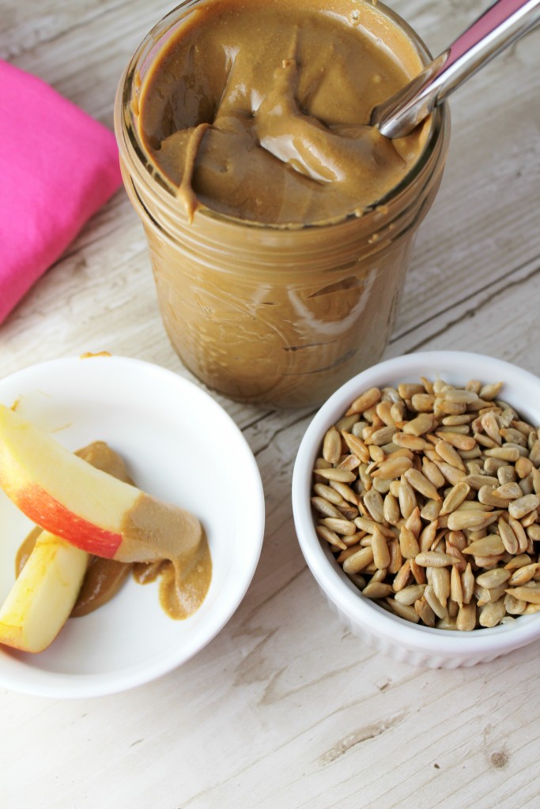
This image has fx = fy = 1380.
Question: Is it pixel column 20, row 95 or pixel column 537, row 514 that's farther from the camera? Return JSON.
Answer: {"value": "pixel column 20, row 95"}

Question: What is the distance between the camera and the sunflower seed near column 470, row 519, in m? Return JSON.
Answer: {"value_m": 0.326}

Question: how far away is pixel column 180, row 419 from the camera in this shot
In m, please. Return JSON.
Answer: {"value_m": 0.361}

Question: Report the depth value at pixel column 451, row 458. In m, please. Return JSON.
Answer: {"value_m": 0.336}

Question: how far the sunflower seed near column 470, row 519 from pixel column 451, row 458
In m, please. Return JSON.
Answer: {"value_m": 0.018}

